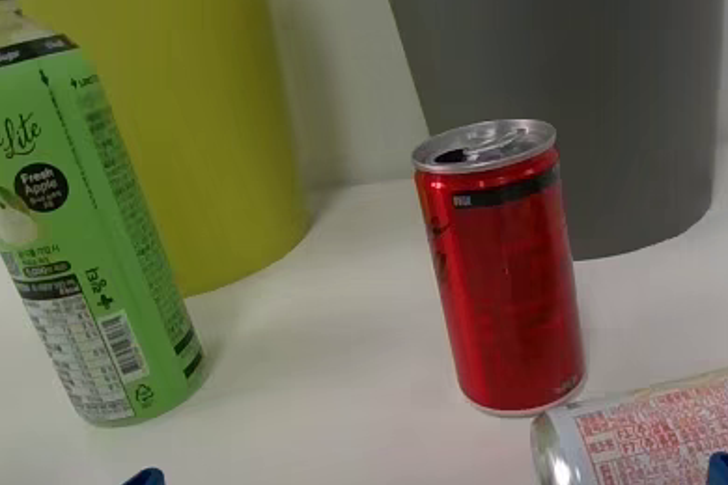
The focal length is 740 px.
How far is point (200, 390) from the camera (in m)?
0.349
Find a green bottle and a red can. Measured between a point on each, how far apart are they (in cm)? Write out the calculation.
Green bottle: pixel (68, 213), depth ≈ 28.6 cm
Red can: pixel (495, 217), depth ≈ 24.9 cm
Difference across the image ≈ 16.5 cm
Depth difference = 28.6 − 24.9 = 3.7 cm
Distance = √(difference across the image² + depth difference²) = √(16.5² + 3.7²) = 16.9 cm
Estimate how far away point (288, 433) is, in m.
0.306
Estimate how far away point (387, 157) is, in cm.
57.6
